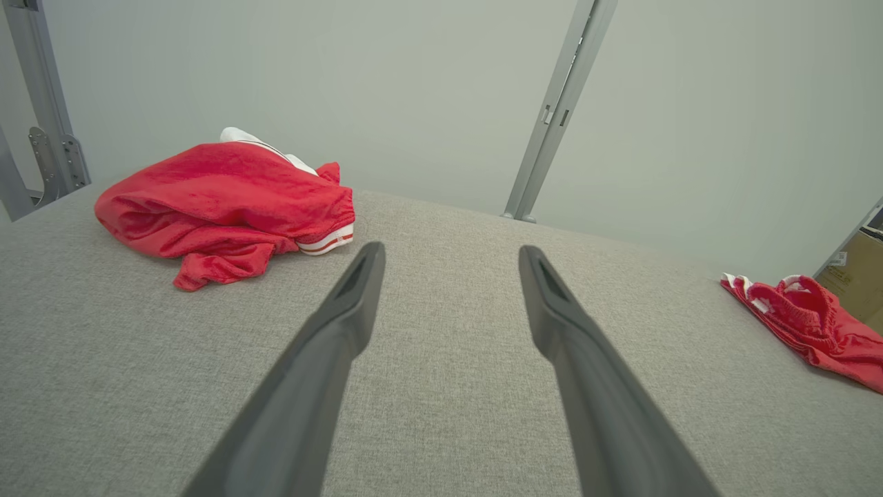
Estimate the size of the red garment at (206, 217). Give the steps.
Real size ≈ 20.0 cm
Edges: (128, 245), (338, 171)
Size in pixels = √((338 − 128)² + (245 − 171)²) = 223 px
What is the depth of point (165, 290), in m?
0.240
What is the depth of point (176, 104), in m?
0.642
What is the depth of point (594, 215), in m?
0.820
